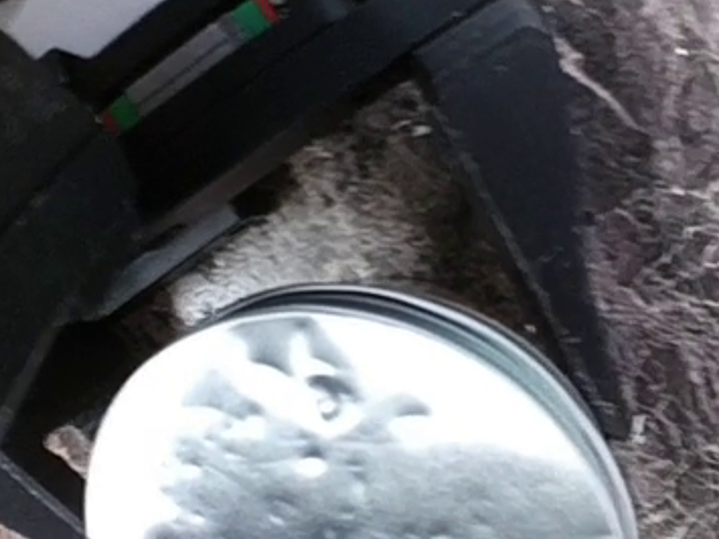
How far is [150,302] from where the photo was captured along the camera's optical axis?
0.168m

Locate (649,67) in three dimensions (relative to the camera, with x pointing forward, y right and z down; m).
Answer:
(0.145, 0.066, -0.046)

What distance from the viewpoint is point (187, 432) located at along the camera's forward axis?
87mm

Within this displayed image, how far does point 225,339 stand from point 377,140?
0.275 feet

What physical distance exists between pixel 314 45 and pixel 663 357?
0.107 metres

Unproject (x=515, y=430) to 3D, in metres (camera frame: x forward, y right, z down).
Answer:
(0.078, 0.018, 0.019)

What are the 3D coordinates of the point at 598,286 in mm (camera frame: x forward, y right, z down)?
(149, 53, 4)

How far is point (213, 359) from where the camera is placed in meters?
0.085

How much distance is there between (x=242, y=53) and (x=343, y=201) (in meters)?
0.072

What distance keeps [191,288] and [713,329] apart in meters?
0.124

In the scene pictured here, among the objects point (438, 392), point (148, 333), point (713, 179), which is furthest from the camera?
point (148, 333)

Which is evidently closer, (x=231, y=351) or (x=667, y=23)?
(x=231, y=351)

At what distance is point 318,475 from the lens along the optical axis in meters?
0.083

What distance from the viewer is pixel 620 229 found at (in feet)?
0.484

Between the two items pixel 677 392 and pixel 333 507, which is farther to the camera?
pixel 677 392

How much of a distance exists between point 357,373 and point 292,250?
83 mm

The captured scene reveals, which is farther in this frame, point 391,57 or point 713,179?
point 713,179

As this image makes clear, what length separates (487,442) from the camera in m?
0.079

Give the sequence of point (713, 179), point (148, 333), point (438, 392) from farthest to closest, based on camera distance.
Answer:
1. point (148, 333)
2. point (713, 179)
3. point (438, 392)

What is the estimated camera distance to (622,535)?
2.98 inches

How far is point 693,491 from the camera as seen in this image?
5.75 inches

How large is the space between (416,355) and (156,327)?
4.14 inches

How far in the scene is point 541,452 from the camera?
7.7 centimetres
